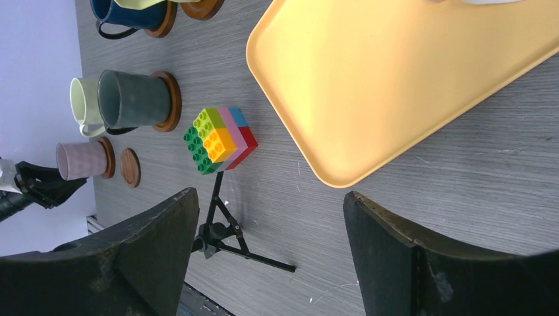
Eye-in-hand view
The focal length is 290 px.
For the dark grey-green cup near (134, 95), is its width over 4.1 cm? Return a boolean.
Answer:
True
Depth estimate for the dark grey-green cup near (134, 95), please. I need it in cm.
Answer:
Around 43.7 cm
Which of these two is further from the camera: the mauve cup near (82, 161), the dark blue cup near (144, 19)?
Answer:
The mauve cup
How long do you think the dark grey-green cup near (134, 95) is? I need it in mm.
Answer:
Around 117 mm
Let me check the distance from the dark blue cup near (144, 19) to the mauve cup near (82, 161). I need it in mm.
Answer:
Around 394 mm
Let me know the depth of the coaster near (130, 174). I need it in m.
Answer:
Around 0.639 m
